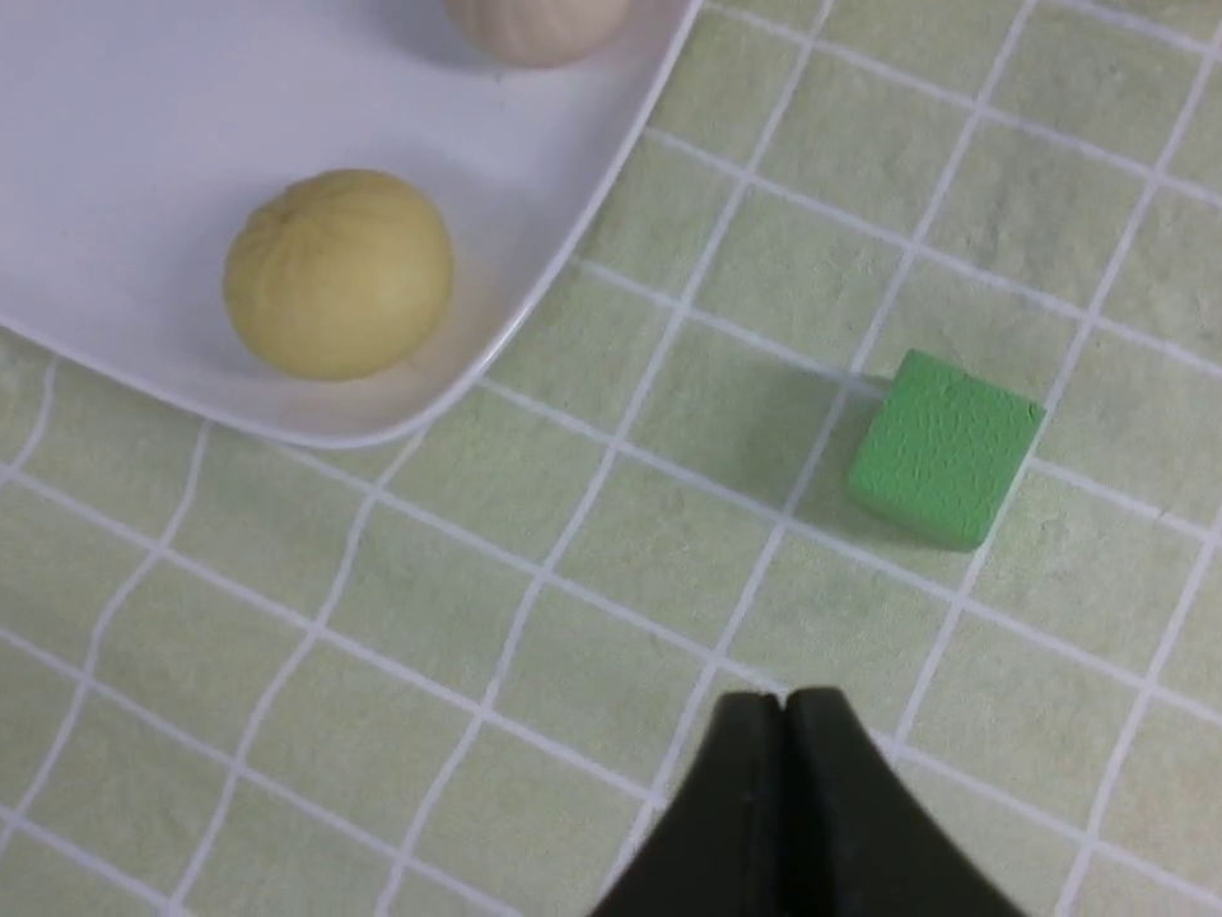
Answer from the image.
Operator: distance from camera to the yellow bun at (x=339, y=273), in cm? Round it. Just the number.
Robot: 27
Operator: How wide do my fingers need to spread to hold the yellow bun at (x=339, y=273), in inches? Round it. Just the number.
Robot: 2
